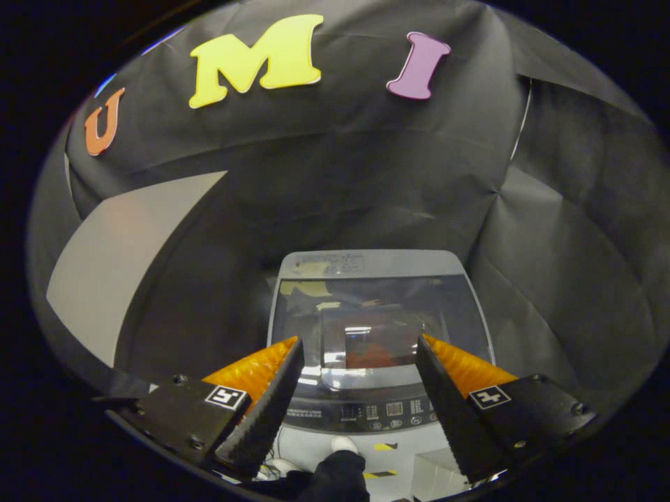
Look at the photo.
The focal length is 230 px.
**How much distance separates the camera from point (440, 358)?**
roughly 10.7 centimetres

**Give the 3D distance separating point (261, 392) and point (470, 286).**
roughly 38.4 centimetres

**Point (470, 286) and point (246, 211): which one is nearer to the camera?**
point (470, 286)

